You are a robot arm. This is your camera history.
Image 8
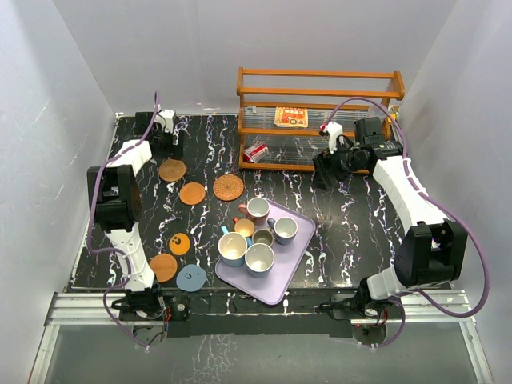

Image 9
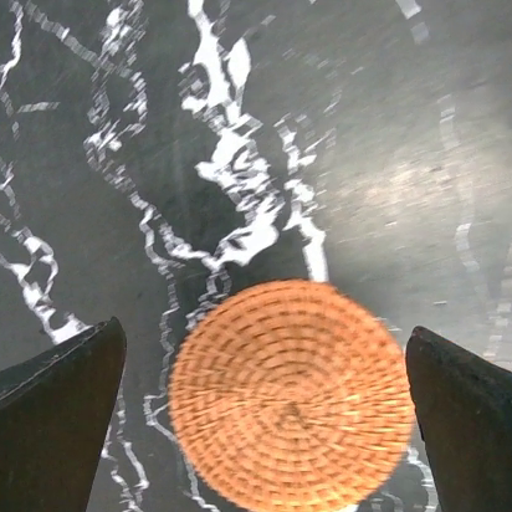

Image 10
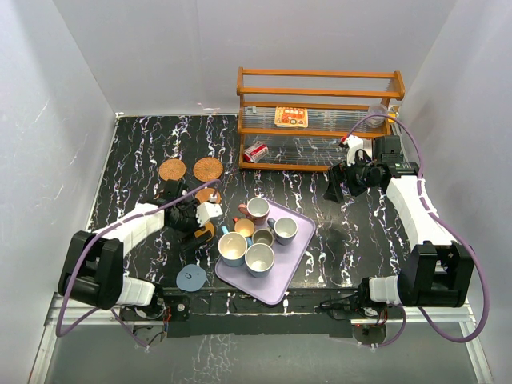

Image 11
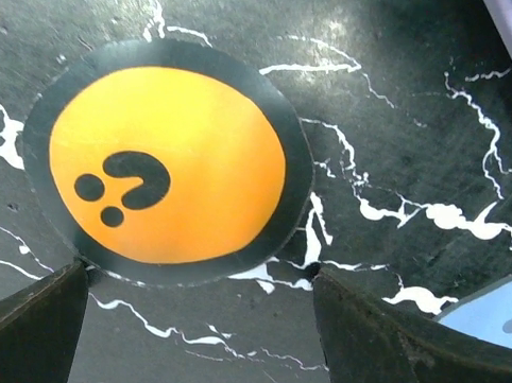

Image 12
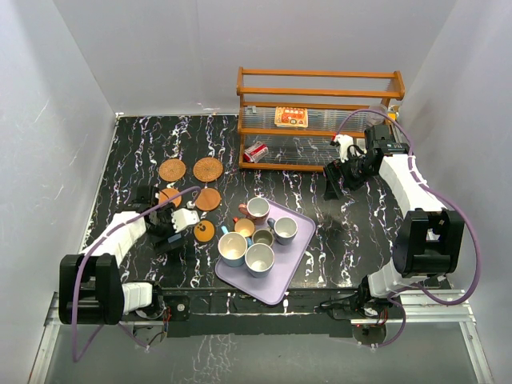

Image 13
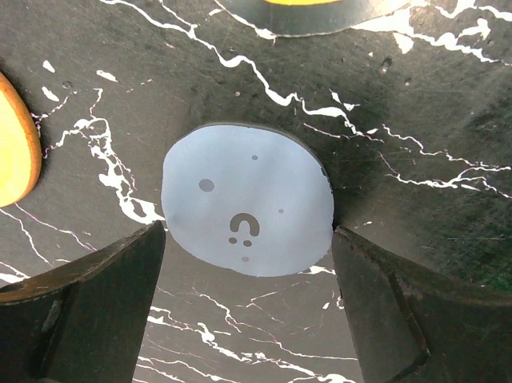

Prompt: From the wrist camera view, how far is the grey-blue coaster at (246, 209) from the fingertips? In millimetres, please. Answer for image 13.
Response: 13 mm

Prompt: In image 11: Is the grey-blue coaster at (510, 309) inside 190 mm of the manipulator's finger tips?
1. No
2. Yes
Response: 2. Yes

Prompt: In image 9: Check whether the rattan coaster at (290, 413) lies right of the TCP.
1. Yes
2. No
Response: 1. Yes

